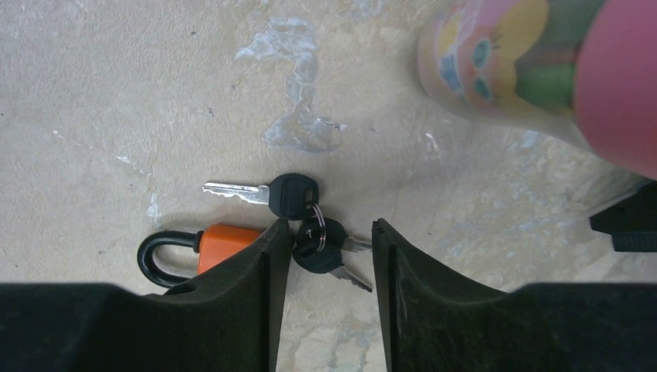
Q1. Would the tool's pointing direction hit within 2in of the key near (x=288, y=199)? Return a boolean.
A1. True

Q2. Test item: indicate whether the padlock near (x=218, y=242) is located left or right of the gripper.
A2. Left.

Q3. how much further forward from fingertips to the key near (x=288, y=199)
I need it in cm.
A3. 1.5cm.

